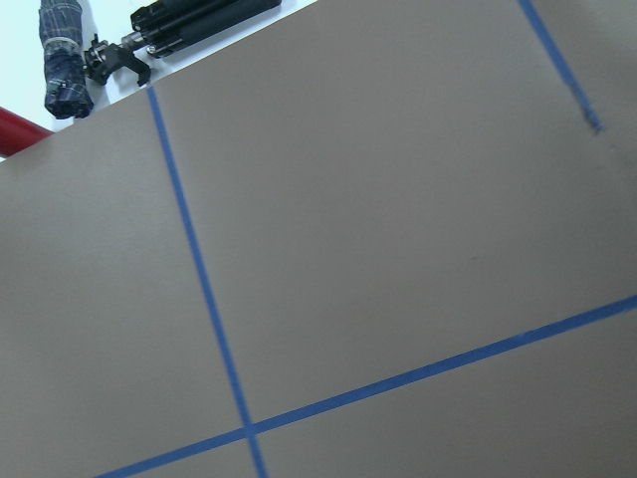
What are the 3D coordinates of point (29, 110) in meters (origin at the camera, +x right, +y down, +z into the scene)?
(-0.432, -0.196, 0.688)

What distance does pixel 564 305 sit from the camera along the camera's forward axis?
0.394 meters

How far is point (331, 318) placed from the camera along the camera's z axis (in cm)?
44.3

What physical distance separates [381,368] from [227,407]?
6.22 inches

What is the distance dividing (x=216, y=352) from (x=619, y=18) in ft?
1.621

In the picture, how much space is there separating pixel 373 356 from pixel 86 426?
31.9cm

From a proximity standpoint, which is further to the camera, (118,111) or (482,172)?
(118,111)

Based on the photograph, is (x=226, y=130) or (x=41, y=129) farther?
(x=41, y=129)

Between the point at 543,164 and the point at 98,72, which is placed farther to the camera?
the point at 98,72

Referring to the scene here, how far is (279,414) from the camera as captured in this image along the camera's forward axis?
44.1cm

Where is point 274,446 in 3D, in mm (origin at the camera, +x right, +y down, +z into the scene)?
(-42, 194, 438)

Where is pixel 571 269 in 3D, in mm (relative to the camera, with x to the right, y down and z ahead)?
(217, 24, 397)

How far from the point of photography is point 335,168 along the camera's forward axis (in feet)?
1.527

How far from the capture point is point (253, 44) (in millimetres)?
512

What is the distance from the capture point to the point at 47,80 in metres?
0.630

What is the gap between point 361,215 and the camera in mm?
451

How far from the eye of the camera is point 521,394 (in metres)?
0.392

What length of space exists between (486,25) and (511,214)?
0.189m

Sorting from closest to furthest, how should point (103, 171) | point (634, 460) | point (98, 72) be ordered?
point (634, 460)
point (103, 171)
point (98, 72)

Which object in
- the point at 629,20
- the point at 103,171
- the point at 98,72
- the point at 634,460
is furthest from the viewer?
the point at 98,72

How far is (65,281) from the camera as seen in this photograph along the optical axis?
0.527 m

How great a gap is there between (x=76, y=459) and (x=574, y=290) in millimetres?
521

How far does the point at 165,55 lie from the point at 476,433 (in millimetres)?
597
